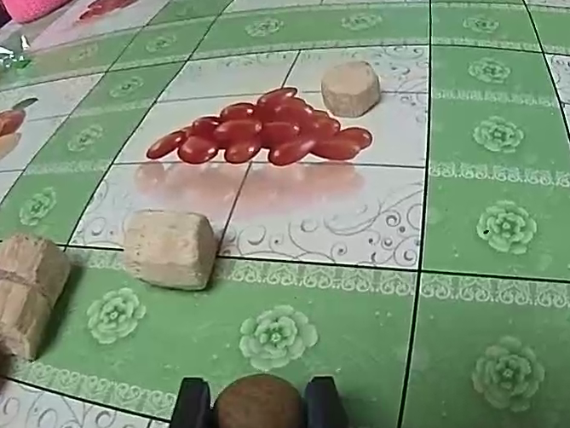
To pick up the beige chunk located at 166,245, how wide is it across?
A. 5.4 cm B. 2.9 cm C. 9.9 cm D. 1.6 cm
B. 2.9 cm

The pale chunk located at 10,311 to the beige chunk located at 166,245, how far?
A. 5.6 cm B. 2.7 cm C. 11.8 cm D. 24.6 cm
A. 5.6 cm

